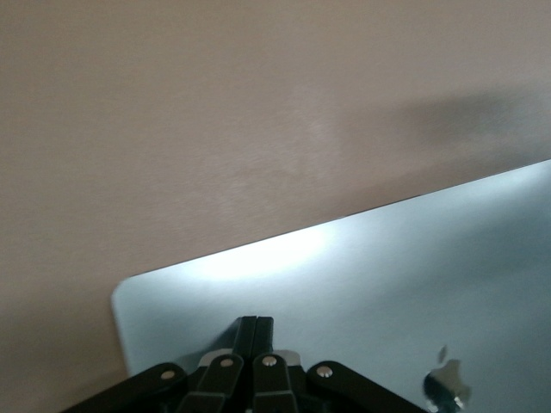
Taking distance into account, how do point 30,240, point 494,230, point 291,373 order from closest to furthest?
point 291,373 → point 30,240 → point 494,230

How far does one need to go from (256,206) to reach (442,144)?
136 millimetres

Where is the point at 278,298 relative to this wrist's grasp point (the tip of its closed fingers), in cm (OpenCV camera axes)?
(1.0, -1.7, 0.9)

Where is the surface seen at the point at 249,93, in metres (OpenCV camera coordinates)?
(-0.016, -0.066, 0.188)

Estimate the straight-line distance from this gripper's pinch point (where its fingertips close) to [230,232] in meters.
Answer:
0.053

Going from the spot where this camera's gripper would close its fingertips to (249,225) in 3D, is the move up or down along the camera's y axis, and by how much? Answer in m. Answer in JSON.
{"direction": "up", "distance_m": 0.054}

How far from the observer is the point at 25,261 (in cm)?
14.6

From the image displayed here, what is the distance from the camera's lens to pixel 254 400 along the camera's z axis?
0.090 m

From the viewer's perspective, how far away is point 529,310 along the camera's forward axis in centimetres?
22.3

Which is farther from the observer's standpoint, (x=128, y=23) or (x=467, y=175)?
(x=467, y=175)

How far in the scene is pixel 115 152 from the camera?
16.3 cm

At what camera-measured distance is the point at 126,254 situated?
0.158 m

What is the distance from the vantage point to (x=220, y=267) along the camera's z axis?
6.56 inches

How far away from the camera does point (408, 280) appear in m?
0.199

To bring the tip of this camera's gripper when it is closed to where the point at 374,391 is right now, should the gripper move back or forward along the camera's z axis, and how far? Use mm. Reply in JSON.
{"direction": "back", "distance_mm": 65}

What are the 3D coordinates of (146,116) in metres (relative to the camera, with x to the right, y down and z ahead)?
(-0.067, -0.048, 0.170)

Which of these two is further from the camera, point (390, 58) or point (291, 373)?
point (390, 58)

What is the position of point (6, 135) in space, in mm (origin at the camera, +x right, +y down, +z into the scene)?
(-123, -34, 150)

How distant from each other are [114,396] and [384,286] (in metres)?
0.146

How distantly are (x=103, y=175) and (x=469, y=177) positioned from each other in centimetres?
22.4

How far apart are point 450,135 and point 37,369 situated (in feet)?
0.869

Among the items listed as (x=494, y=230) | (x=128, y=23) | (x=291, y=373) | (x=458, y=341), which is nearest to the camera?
(x=291, y=373)

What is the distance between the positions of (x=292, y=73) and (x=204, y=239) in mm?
110

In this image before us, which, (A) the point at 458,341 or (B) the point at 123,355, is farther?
(A) the point at 458,341

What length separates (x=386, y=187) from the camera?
0.205m

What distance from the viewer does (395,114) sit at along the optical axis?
0.215 metres

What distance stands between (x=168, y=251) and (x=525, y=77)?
0.289 metres
